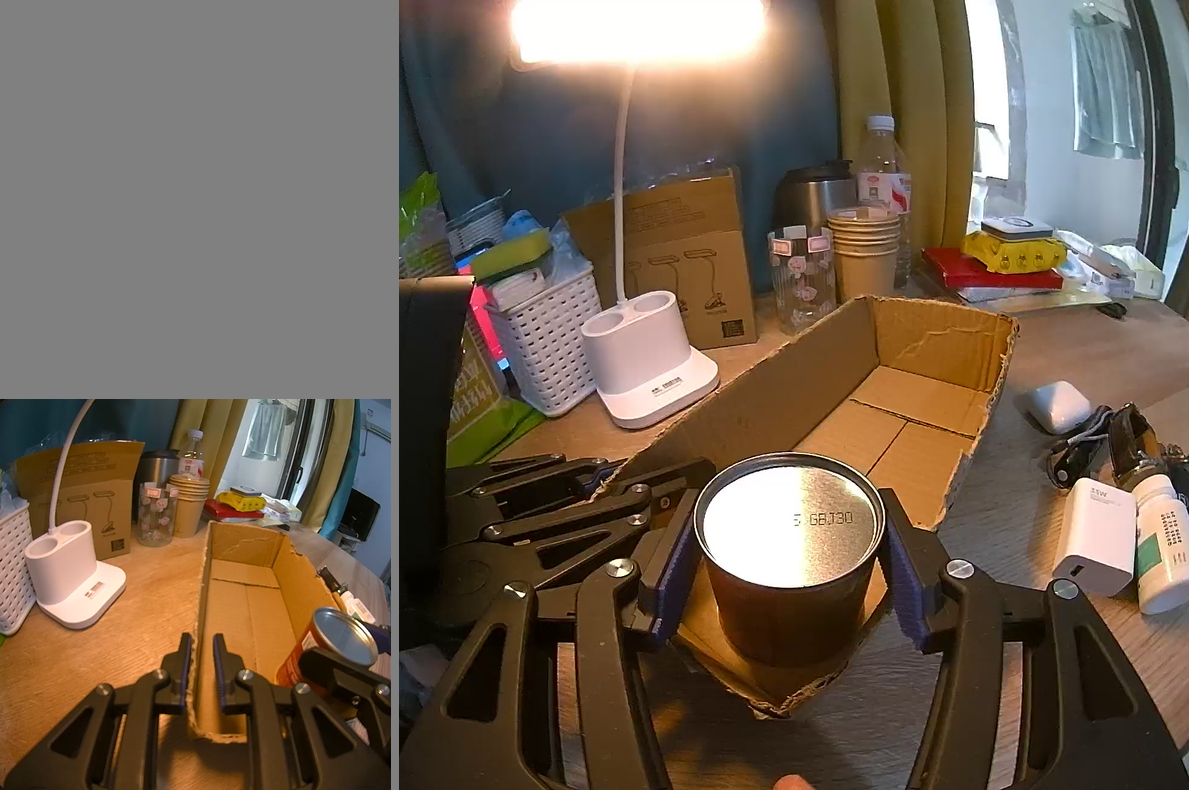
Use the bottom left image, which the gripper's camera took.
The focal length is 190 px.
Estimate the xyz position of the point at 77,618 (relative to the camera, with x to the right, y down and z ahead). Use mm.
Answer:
(-116, 24, 155)

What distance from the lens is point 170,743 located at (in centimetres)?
10.3

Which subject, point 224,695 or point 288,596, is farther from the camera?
point 288,596

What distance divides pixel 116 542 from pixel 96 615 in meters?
0.132

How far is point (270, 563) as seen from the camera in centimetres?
28.5

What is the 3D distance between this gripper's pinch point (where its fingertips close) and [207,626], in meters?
0.061

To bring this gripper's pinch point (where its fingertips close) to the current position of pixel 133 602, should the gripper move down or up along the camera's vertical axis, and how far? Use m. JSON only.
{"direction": "up", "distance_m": 0.025}

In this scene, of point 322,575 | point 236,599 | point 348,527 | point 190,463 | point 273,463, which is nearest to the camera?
point 236,599

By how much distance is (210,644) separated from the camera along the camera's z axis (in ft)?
0.573

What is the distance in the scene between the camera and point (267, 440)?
124.7cm

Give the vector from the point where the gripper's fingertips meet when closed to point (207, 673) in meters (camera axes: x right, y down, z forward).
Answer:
(0.007, 0.036, 0.019)

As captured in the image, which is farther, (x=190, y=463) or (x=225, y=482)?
(x=225, y=482)

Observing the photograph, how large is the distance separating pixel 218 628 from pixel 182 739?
0.383ft

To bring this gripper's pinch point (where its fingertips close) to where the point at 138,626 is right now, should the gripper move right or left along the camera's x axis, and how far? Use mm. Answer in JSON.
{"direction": "left", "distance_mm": 61}

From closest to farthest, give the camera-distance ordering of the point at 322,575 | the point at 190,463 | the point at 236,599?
the point at 236,599, the point at 322,575, the point at 190,463

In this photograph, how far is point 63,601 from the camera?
165 mm

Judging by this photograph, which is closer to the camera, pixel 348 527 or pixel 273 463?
pixel 348 527

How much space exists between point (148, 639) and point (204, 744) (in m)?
0.110

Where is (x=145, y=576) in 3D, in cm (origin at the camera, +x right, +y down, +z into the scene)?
(-6.8, -2.4, 24.2)

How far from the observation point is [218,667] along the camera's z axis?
0.089 metres

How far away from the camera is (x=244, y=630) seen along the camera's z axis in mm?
193

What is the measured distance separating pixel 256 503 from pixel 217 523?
277mm

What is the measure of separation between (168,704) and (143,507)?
0.896ft

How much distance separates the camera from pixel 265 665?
16.1 cm

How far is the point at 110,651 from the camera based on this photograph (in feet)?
0.496

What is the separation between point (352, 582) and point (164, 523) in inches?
18.22

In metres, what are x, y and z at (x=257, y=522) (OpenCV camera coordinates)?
(0.174, -0.205, 0.474)
